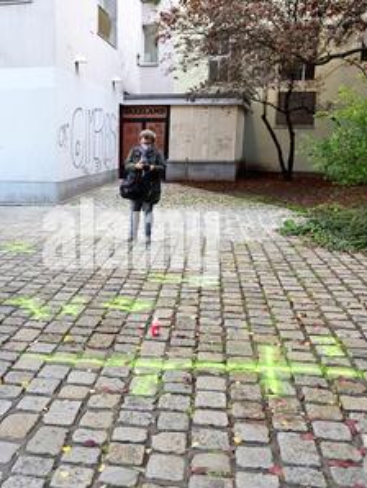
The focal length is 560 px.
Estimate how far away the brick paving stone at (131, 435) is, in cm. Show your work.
Endpoints: (112, 433), (147, 436)
Actual size ≈ 19.8 cm
Size in the image = √((147 − 112)² + (436 − 433)²) = 35 px
Depth = focal length × actual size ÷ size in the image = 560 × 19.8 ÷ 35 = 316.8 cm
